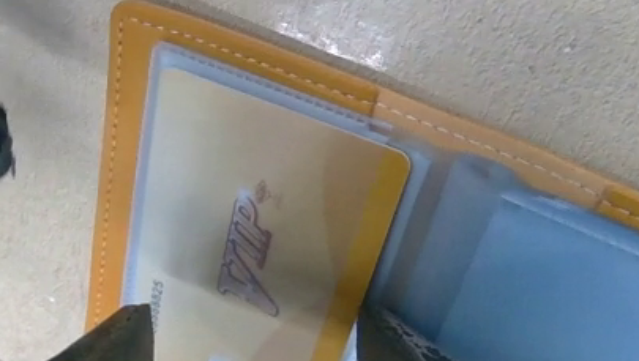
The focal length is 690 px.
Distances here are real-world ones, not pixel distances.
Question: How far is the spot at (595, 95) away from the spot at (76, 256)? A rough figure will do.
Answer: Close to 14 cm.

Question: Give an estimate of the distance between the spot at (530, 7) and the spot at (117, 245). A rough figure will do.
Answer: It comes to 11 cm.

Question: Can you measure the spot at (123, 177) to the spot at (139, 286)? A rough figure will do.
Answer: About 3 cm apart.

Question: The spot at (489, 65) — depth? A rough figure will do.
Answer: 12 cm or so.

